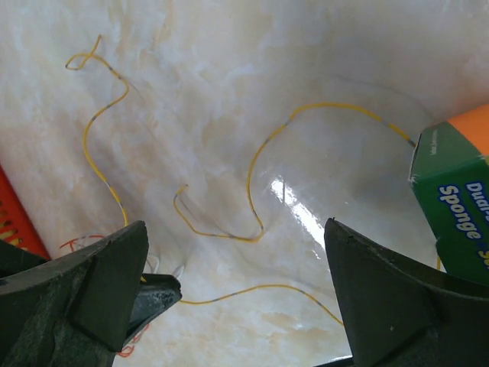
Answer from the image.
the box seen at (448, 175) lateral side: right
